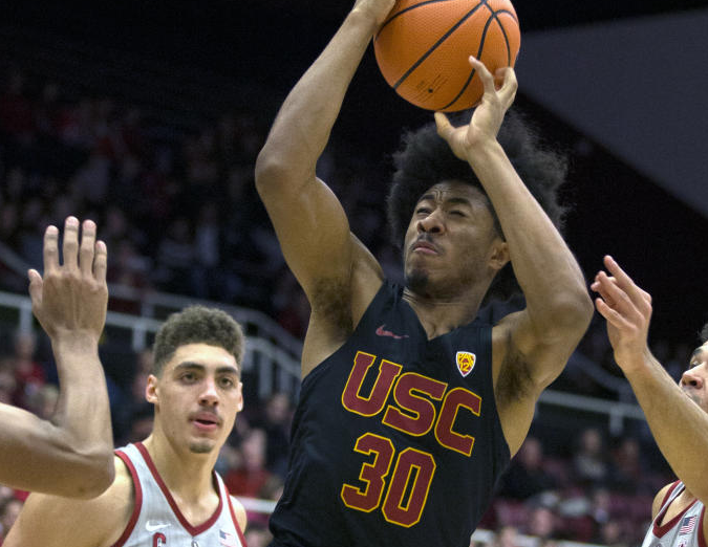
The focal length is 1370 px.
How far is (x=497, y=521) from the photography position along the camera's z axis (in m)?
12.2

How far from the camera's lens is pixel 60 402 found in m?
3.31

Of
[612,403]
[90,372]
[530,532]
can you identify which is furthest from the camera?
[612,403]

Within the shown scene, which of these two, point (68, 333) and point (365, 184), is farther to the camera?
point (365, 184)

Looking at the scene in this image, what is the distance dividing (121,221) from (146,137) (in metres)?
3.02

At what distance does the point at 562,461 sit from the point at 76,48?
7.81 metres

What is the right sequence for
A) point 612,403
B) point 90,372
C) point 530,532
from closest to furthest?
point 90,372
point 530,532
point 612,403

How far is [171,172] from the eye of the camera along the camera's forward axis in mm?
16034

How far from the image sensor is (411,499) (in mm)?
3450

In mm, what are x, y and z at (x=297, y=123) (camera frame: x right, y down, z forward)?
(-148, -393, 3588)

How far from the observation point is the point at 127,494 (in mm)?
4575

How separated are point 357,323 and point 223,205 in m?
12.2

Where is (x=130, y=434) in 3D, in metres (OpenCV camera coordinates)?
(-1.56, 1.12, 9.59)

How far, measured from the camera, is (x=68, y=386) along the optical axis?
3.29m

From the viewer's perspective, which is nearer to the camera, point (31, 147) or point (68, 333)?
point (68, 333)

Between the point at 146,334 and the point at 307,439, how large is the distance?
870cm

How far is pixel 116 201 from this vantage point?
14.6 meters

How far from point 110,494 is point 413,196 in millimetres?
1419

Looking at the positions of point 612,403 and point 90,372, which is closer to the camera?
point 90,372

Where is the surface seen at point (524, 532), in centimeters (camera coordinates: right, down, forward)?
(152, 231, 1210)

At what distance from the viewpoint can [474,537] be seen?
10265mm

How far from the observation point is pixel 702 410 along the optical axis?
12.3 ft

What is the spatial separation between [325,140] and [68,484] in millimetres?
1143
